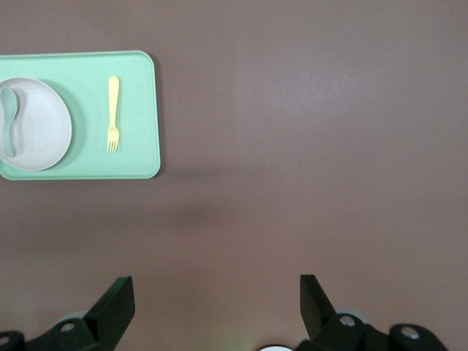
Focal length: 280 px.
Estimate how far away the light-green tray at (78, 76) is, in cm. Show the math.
Actual span: about 26.7 cm
Edge pixels: (78, 53), (80, 178)
Span in pixels = sqrt((80 - 78)^2 + (178 - 53)^2) = 125 px
Distance = focal length * actual span / span in pixels = 280 * 26.7 / 125 = 59.8 cm
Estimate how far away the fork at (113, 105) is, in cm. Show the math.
Actual span: about 15.9 cm
Edge pixels: (113, 76), (113, 151)
Span in pixels = 151 - 76 = 75 px
Distance = focal length * actual span / span in pixels = 280 * 15.9 / 75 = 59.4 cm
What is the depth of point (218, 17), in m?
0.560
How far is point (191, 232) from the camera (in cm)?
64.4
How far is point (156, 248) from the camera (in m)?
0.655
